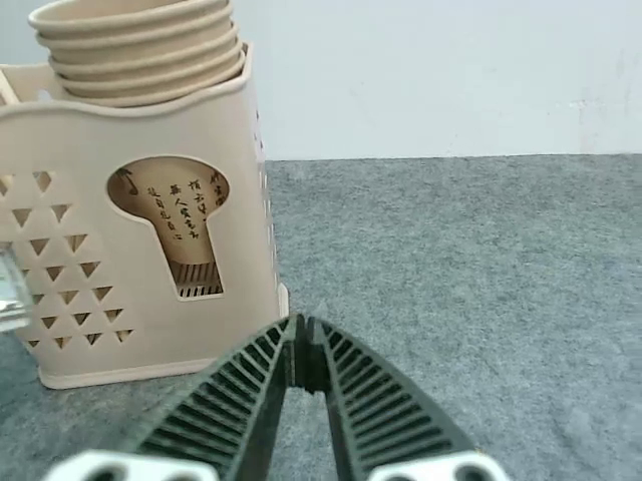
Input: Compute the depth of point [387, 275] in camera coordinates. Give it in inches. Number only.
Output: 12.5
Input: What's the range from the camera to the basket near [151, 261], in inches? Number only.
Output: 8.1
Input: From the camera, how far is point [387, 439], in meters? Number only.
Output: 0.083
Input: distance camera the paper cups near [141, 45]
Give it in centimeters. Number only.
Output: 15.0
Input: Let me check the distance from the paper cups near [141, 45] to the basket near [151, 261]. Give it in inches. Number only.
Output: 3.7
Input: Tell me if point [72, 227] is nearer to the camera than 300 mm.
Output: yes
